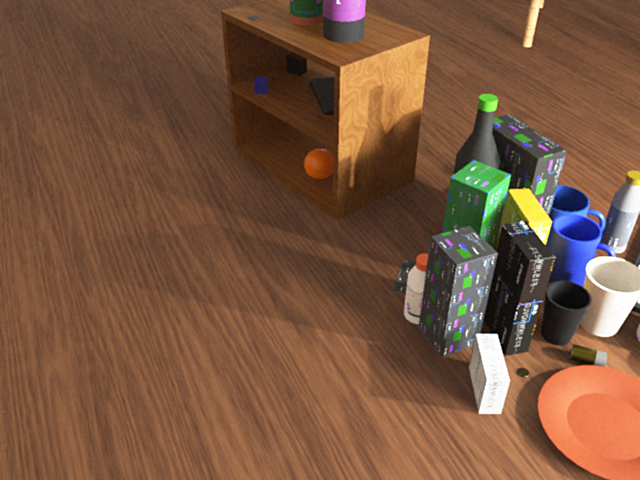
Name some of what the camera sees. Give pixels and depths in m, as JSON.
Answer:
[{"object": "mug", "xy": [573, 250], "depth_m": 1.106}]

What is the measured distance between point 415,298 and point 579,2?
70.38 inches

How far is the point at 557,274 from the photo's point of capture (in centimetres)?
114.8

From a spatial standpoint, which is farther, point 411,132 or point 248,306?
point 411,132

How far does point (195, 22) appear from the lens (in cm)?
219.1

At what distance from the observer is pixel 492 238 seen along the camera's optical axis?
44.52 inches

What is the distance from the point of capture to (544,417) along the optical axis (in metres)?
0.924

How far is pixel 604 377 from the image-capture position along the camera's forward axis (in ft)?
3.230

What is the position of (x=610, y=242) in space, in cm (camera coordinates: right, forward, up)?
(54.5, 122.7, -0.5)

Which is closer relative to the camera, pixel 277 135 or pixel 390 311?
pixel 390 311

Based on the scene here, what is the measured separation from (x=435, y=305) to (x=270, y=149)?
0.659 metres

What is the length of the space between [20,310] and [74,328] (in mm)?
113

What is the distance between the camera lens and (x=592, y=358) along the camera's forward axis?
3.291ft

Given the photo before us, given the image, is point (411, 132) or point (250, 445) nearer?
point (250, 445)

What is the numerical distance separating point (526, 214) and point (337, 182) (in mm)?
375

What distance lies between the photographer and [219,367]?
1015 millimetres

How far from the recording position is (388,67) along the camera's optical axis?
1.194 m

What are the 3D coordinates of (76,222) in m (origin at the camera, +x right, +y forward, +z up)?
(-0.488, 1.310, 0.035)
